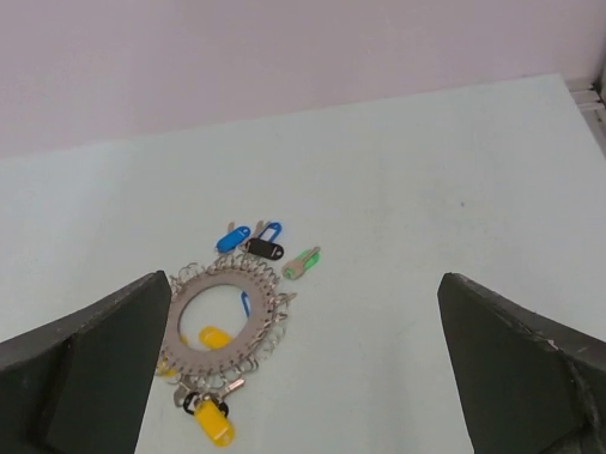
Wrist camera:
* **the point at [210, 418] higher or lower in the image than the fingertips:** Lower.
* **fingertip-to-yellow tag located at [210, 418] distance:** 34.9 centimetres.
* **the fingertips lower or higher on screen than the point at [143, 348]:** Higher.
